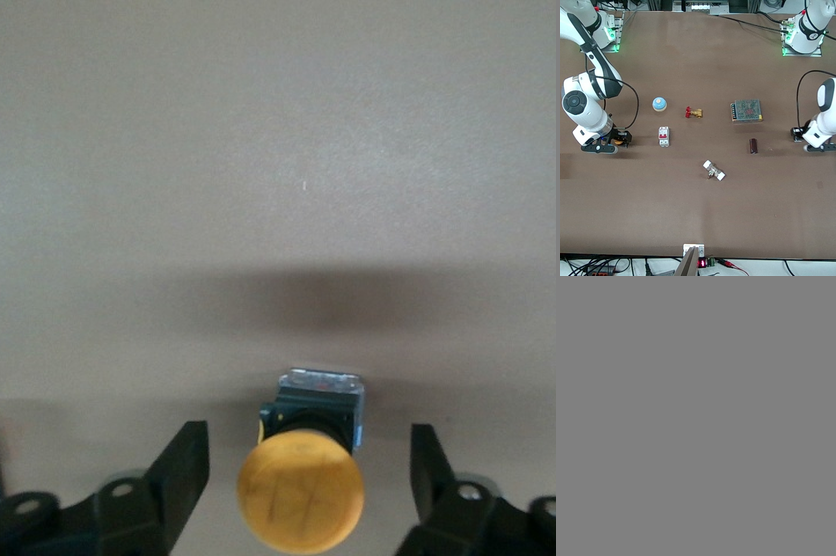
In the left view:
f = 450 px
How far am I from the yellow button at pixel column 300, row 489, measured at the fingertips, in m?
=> 0.031 meters.
